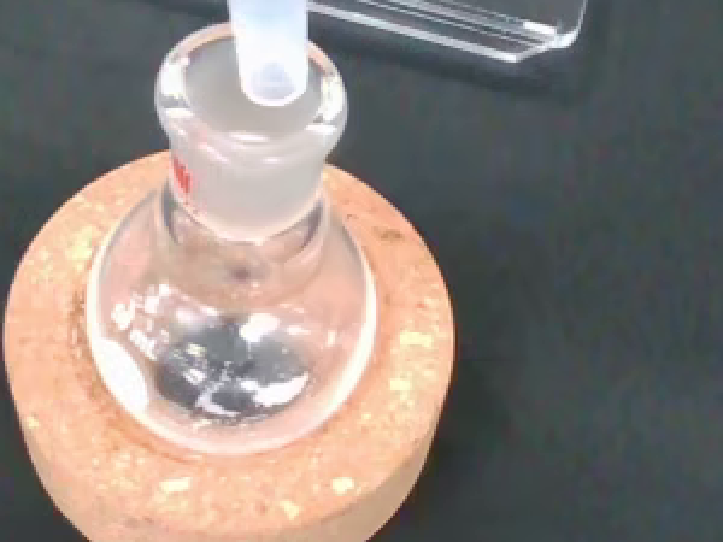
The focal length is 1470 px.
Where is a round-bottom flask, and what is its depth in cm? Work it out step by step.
Pixel: (232, 307)
Opposite edges: (125, 219), (369, 275)
Size in the image = √((369 - 125)² + (275 - 219)²) = 250 px
Real size ≈ 4.1 cm
Distance = focal length × real size / size in the image = 1470 × 4.1 / 250 = 24.1 cm
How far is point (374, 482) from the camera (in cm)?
24.8
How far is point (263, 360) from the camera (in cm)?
24.1
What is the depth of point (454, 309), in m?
0.30
